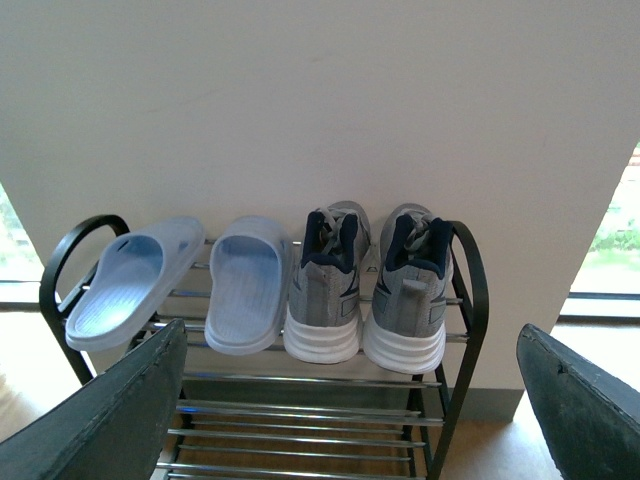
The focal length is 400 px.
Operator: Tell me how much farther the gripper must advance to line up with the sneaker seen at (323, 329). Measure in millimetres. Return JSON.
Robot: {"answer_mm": 236}
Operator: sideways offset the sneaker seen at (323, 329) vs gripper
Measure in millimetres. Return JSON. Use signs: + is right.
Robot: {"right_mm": -6}
